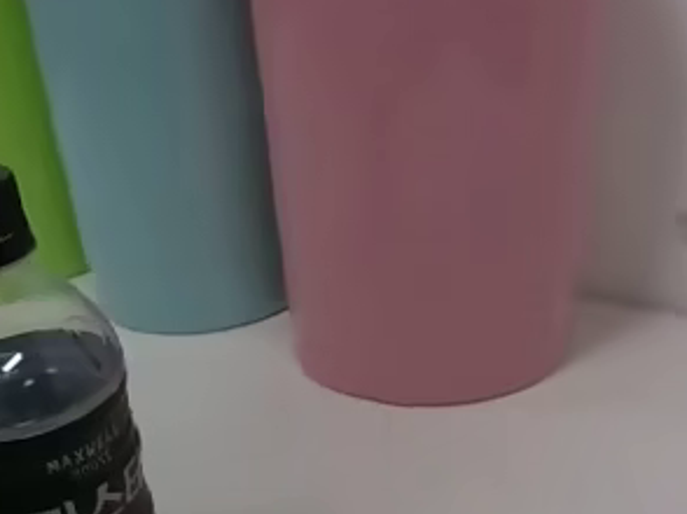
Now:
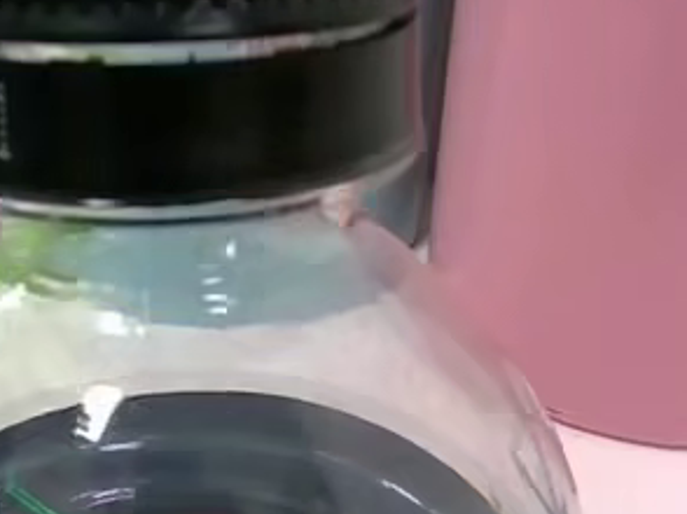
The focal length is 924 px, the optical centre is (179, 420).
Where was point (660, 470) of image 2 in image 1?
[392, 415]
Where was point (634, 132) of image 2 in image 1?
[331, 219]
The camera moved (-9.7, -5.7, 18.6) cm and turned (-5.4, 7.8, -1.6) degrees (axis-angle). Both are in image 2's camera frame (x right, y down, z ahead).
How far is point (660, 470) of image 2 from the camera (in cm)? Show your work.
Same point in image 1: (392, 415)
Lens distortion: small
Without the rotation = (392, 415) rotated by (5.4, -7.8, 1.6) degrees = (265, 333)
Disparity in x = 265 - 660 = -395 px
Pixels from centre = 265 - 179 = 86 px
Depth = (focal length * move right - pixels from centre * move ahead) / disparity = (924 * (-9.7) - 86 * 18.6) / (-395) = (-8962.8 - 1599.6) / (-395) = -10562.4 / (-395) = 26.7 cm
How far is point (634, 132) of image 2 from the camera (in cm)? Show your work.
Same point in image 1: (331, 219)
Lens distortion: small
Without the rotation = (331, 219) rotated by (5.4, -7.8, 1.6) degrees = (213, 132)
Disparity in x = 213 - 634 = -421 px
Pixels from centre = 213 - 179 = 34 px
Depth = (focal length * move right - pixels from centre * move ahead) / disparity = (924 * (-9.7) - 34 * 18.6) / (-421) = (-8962.8 - 632.4) / (-421) = -9595.2 / (-421) = 22.8 cm
